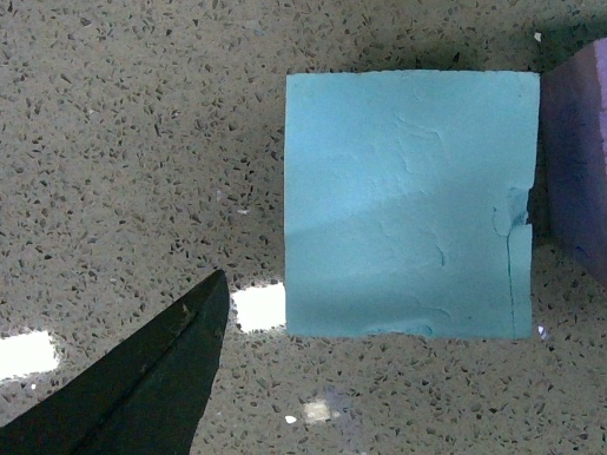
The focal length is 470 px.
* **the resting blue block at (409, 165) forward distance from tips along the gripper's pointing direction:** 1.2 cm
* **in-plane offset from the gripper axis to the resting blue block at (409, 165):** 0.0 cm left; 2.2 cm up
